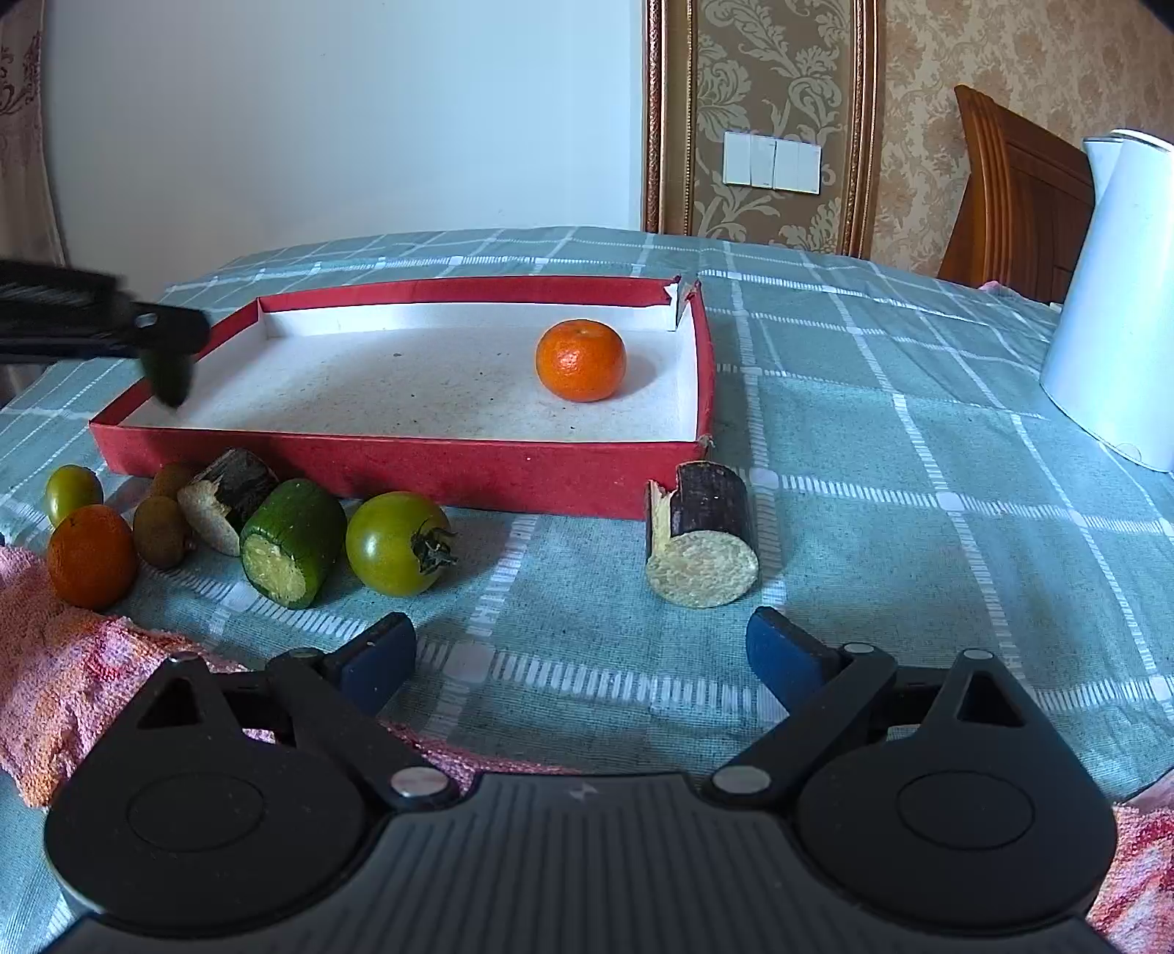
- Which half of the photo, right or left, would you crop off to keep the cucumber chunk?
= right
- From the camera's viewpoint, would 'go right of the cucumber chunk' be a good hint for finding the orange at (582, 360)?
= yes
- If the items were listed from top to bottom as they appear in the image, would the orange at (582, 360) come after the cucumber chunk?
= no
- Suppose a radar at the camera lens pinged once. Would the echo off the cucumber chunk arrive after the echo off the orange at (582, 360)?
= no
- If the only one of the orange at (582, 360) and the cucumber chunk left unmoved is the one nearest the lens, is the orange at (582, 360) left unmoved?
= no
